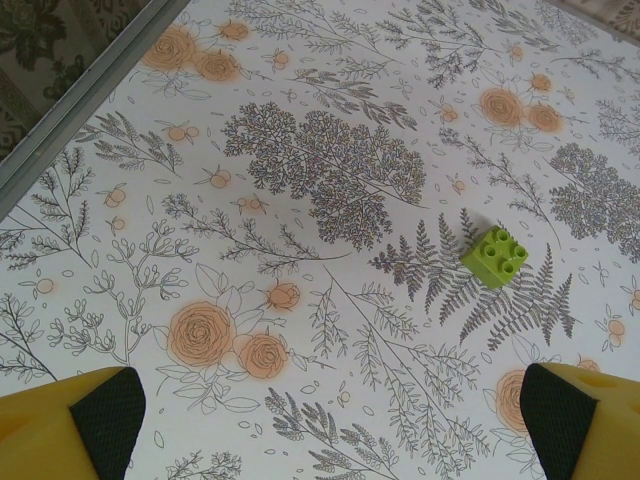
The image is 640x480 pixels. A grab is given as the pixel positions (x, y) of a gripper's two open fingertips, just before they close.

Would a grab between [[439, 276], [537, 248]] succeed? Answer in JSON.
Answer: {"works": true}

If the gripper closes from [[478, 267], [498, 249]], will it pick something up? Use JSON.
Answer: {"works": false, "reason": "too_narrow"}

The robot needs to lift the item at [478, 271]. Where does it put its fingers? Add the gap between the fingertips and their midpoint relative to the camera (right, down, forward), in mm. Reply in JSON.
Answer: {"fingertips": [[461, 233], [518, 285]], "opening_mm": 55, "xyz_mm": [121, 14, 282]}

